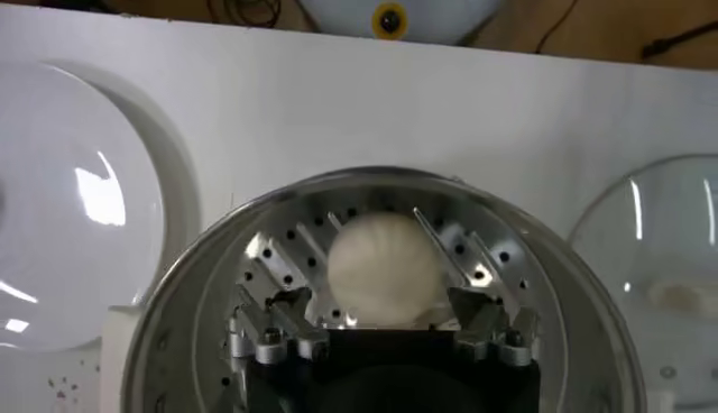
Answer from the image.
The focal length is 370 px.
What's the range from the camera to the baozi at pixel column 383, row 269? 22.1 centimeters
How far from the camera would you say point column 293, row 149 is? 40.6 centimeters
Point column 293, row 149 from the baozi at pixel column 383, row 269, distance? 22.9 centimeters
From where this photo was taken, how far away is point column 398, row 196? 25.7 centimeters
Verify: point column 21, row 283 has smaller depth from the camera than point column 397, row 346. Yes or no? No
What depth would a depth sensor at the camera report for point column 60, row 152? 40.7 centimeters
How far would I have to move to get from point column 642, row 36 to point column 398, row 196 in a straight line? 127.3 centimeters
